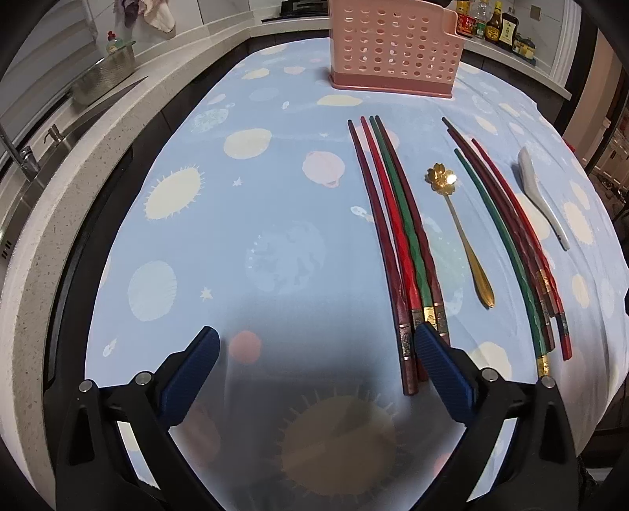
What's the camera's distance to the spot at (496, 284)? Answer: 5.1 inches
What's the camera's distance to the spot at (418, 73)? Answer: 9.2 inches
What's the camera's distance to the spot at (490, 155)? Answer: 7.6 inches
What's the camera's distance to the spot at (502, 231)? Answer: 5.9 inches
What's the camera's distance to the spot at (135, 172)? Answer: 9.2 inches
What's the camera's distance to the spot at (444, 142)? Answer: 8.0 inches
